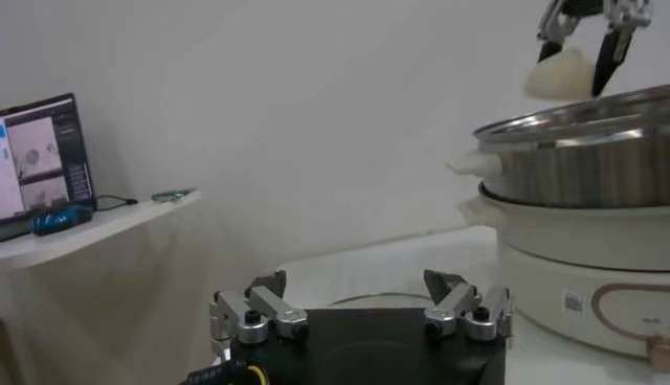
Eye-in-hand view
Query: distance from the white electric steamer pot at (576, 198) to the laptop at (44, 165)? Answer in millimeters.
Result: Somewhere around 951 mm.
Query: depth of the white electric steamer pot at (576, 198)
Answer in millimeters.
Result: I'd say 298 mm.
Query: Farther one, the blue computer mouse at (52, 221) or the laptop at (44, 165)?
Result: The laptop, it's more distant.
